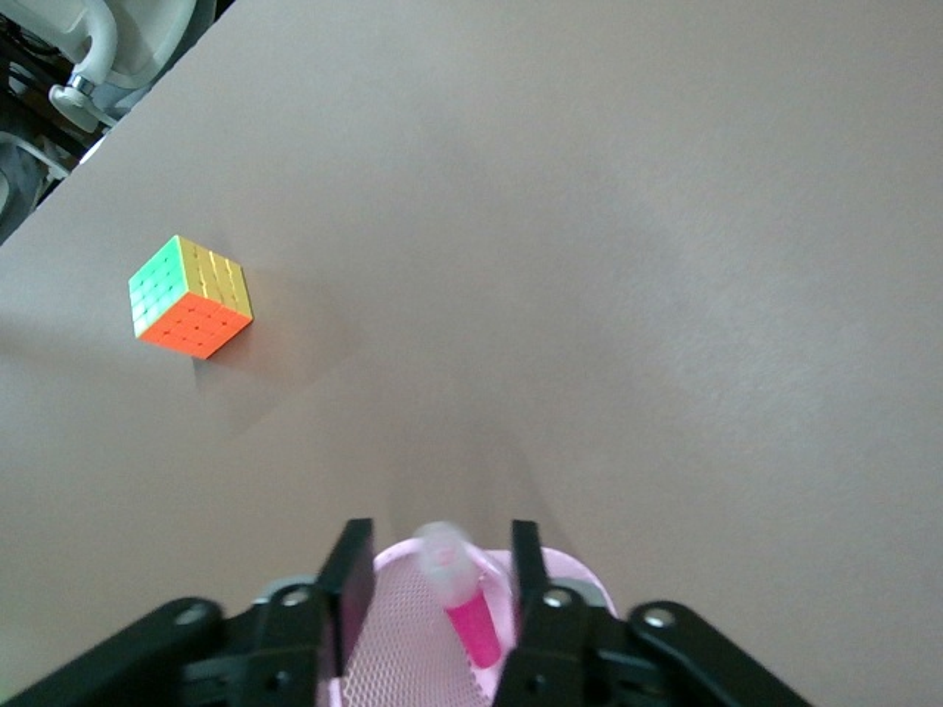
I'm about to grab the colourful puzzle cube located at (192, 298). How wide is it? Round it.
The span of the colourful puzzle cube located at (192, 298) from edge to edge is 9 cm.

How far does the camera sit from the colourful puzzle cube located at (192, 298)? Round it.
The camera depth at the colourful puzzle cube located at (192, 298) is 40 cm.

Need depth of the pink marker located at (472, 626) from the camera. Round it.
The range from the camera to the pink marker located at (472, 626) is 21 cm.

